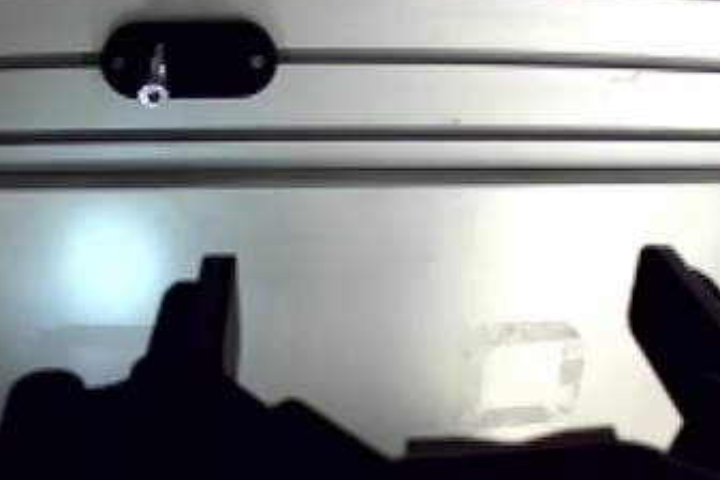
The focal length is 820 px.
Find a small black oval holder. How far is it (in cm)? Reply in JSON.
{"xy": [186, 62], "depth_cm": 46.6}
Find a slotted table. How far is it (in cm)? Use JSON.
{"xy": [505, 99], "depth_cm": 50.2}
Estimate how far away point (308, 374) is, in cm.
57.7
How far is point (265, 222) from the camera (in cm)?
52.0
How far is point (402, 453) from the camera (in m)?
0.609
